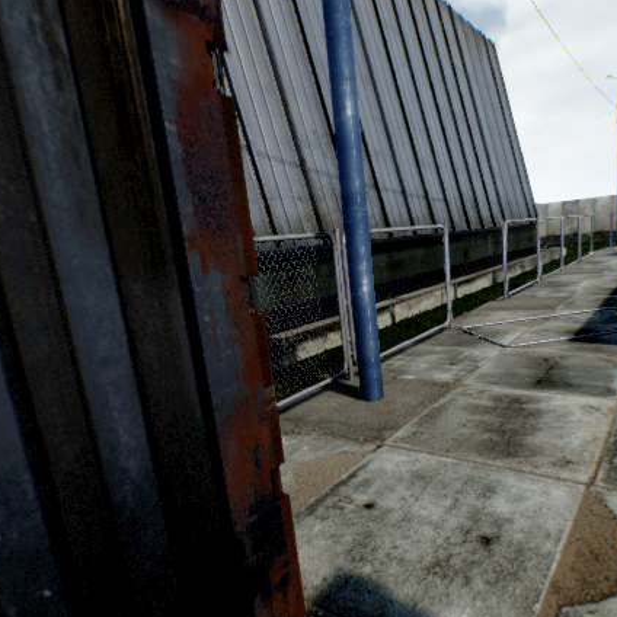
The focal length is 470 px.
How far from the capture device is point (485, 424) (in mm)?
4716

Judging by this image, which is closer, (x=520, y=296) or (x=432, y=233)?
(x=520, y=296)

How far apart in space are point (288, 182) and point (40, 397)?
367 inches

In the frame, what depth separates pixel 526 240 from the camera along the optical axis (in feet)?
74.7

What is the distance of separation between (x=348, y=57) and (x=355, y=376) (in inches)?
165

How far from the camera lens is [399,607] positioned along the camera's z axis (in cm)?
245

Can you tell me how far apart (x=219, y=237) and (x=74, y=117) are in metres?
0.47

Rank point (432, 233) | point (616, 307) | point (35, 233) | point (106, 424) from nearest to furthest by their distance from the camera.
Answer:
1. point (35, 233)
2. point (106, 424)
3. point (616, 307)
4. point (432, 233)

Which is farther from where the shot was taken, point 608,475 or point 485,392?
point 485,392

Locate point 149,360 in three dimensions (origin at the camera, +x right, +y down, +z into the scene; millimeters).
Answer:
(-464, 158, 1420)

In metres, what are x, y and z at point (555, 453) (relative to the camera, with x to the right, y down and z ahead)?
(2.22, 1.30, 3.90)

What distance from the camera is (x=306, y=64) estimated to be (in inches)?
455

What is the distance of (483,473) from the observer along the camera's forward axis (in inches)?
147

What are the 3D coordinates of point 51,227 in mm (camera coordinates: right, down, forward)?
(-618, -190, 1219)

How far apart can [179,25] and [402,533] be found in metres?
3.08

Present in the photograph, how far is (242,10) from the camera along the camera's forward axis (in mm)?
10259

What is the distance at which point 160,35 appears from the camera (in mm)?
1389

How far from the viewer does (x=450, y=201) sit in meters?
16.2

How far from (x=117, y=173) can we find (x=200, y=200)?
229 mm

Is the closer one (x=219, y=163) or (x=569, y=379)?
(x=219, y=163)

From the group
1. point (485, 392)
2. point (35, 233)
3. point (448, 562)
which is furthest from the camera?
point (485, 392)

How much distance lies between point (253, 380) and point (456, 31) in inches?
912

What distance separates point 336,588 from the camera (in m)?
2.68
